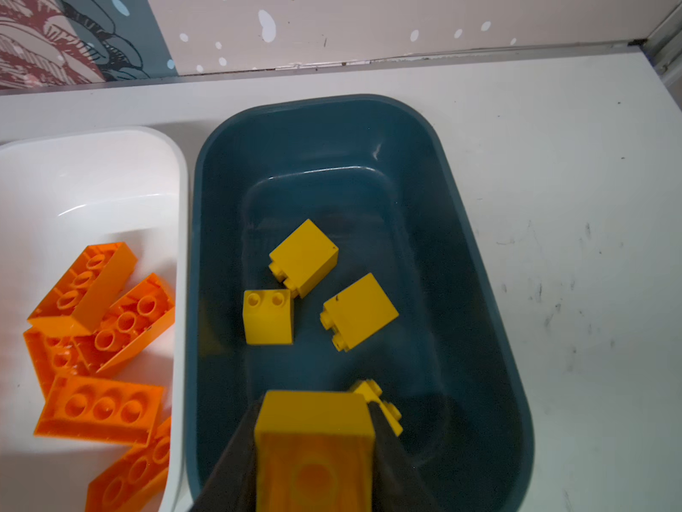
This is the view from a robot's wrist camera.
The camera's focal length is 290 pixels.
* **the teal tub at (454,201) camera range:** 18.3 cm
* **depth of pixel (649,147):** 29.3 cm
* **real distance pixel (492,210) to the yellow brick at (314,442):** 24.5 cm
